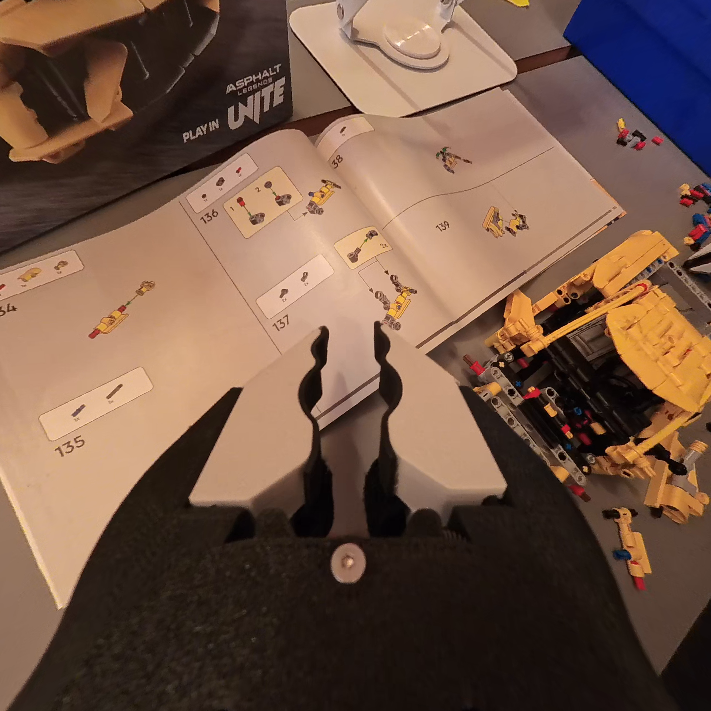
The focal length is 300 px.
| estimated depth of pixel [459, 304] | 21.5 centimeters |
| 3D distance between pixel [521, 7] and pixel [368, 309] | 52.7 centimeters |
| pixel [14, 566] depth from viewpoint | 14.7 centimeters |
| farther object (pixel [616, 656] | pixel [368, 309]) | Pixel [368, 309] |
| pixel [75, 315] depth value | 18.3 centimeters |
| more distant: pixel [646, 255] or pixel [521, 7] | Pixel [521, 7] |
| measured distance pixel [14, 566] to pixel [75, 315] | 13.4 centimeters |
